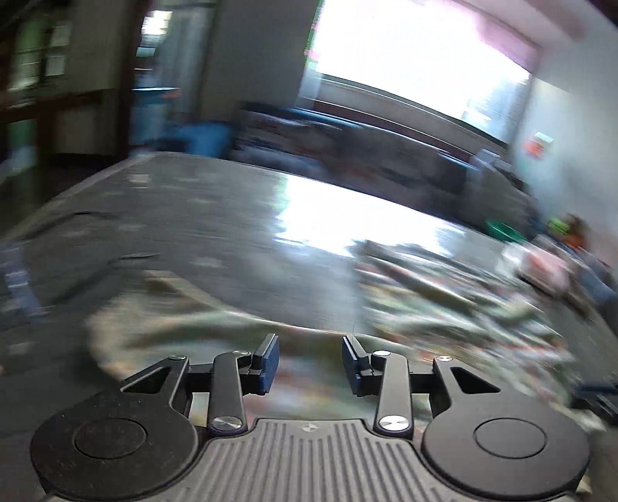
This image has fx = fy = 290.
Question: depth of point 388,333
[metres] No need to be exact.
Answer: Somewhere near 0.27 m.

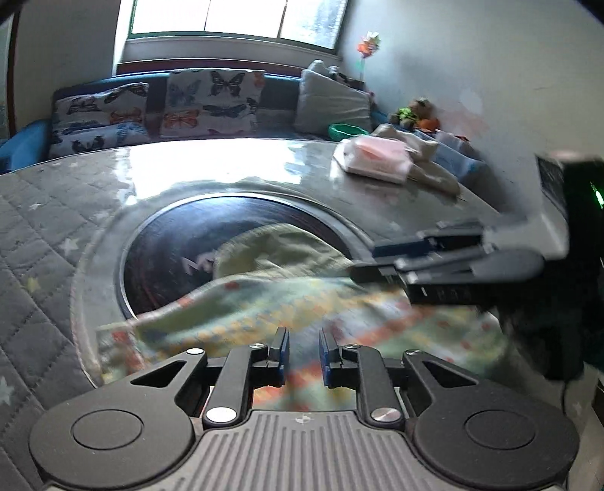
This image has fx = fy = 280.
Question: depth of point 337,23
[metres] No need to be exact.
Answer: Somewhere near 2.36 m.

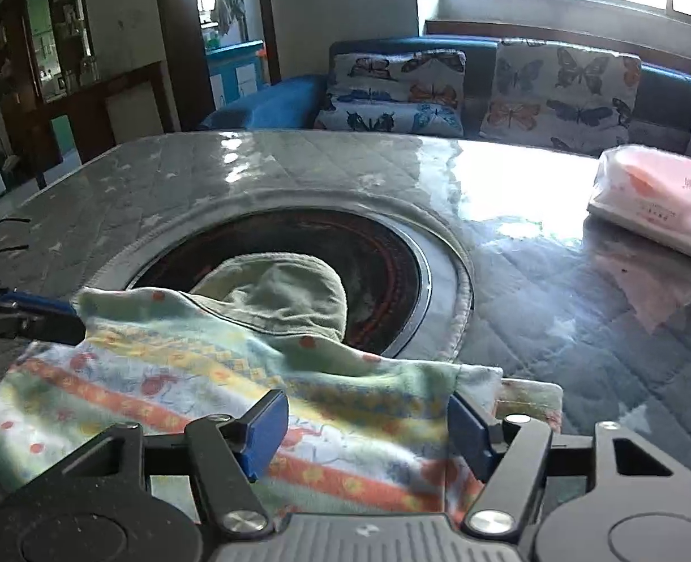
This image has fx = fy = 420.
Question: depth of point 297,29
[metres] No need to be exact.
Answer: Somewhere near 1.95 m.

